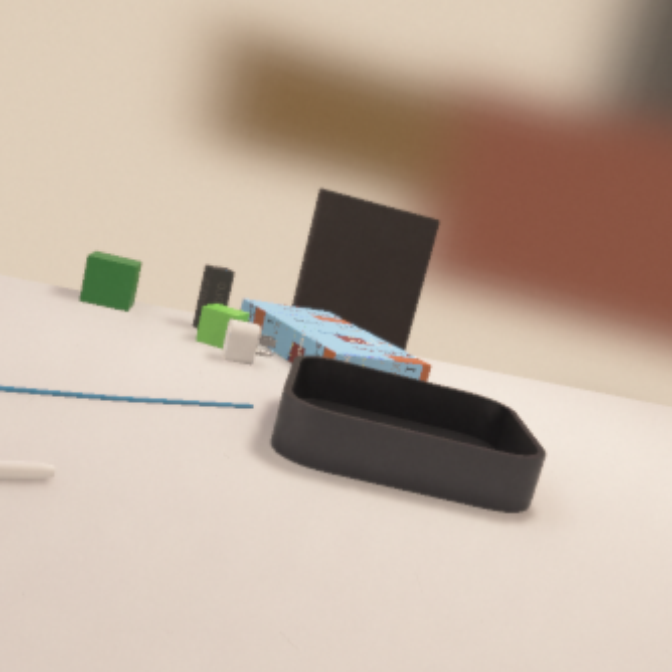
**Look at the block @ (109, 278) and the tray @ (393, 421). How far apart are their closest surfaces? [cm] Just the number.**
23.9

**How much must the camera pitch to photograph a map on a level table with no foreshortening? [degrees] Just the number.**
80

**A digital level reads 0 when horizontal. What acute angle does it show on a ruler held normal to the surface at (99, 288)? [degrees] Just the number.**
0

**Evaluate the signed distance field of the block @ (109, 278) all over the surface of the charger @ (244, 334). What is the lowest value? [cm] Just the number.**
13.0

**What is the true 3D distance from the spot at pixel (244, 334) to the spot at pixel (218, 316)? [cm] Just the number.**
5.4

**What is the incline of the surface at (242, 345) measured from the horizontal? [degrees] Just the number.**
90

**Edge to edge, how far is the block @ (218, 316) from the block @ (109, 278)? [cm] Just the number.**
8.3

